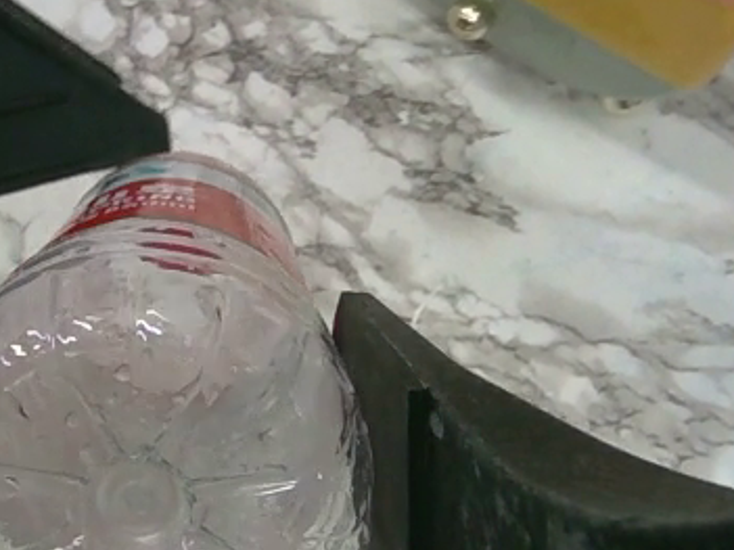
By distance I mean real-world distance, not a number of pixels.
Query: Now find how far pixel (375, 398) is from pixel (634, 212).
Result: 41.8 cm
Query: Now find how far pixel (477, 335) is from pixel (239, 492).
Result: 40.7 cm
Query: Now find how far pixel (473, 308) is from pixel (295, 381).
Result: 40.5 cm
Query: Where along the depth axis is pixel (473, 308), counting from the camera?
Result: 51.3 cm
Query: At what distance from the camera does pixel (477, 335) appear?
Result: 51.0 cm
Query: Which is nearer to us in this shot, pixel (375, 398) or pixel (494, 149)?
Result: Pixel (375, 398)
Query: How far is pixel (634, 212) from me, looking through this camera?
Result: 51.5 cm
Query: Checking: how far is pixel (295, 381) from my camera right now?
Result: 11.3 cm
